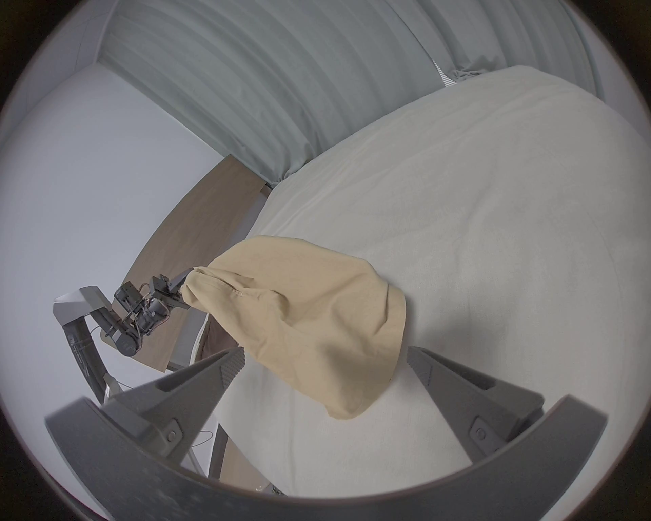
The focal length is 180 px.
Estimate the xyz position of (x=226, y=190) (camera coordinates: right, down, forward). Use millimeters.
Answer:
(-707, -507, 1113)

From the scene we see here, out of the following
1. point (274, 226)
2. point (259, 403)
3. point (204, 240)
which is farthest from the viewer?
point (204, 240)

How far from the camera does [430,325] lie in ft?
0.642

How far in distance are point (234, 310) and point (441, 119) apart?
2.595 feet

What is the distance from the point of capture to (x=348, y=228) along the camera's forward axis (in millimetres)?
422

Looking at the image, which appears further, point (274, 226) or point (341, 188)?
point (274, 226)

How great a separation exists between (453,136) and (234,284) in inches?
24.69

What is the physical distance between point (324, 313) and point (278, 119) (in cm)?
128.8

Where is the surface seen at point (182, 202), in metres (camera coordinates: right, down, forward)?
(-0.884, -0.364, 0.875)

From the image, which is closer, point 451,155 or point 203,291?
point 203,291

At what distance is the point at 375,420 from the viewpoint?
0.168 metres

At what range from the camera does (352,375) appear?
146 mm

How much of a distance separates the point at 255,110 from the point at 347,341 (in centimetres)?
139.4

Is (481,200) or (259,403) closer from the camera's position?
(481,200)

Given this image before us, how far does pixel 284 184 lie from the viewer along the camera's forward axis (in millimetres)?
1230

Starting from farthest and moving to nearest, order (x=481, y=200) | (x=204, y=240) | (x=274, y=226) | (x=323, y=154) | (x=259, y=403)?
1. (x=323, y=154)
2. (x=204, y=240)
3. (x=274, y=226)
4. (x=259, y=403)
5. (x=481, y=200)

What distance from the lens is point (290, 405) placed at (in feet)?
0.837

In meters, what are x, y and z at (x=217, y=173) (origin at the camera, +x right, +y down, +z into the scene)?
(-0.782, -0.636, 1.081)

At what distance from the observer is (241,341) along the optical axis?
0.238m

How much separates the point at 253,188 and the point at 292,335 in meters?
1.393

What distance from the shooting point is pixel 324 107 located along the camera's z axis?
85.4 cm

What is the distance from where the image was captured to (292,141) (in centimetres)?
107.4

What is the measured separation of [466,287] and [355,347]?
0.161 meters
